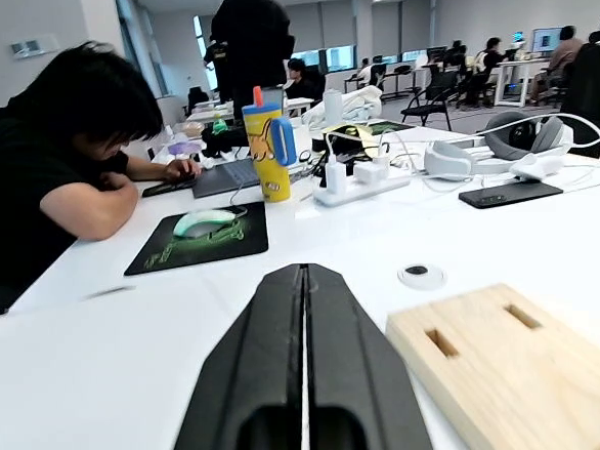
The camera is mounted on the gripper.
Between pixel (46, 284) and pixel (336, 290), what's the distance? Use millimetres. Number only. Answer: 631
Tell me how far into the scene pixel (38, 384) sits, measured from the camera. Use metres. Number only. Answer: 0.309
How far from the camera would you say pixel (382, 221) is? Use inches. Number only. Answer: 22.2
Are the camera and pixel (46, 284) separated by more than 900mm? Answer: no
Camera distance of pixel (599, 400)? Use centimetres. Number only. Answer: 20.0
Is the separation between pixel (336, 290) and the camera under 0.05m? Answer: no
